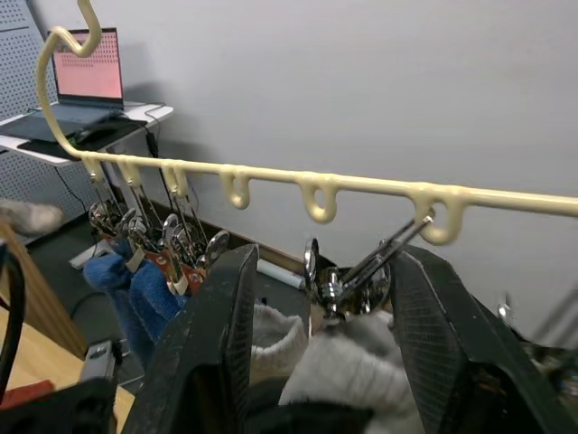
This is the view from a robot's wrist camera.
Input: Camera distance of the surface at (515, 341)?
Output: 6.2 centimeters
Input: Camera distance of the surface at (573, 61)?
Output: 57.8 centimeters
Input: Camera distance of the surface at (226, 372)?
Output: 6.0 centimeters
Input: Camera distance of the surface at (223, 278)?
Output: 7.8 centimeters
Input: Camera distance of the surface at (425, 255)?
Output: 8.5 centimeters
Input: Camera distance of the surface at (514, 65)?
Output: 62.2 centimeters
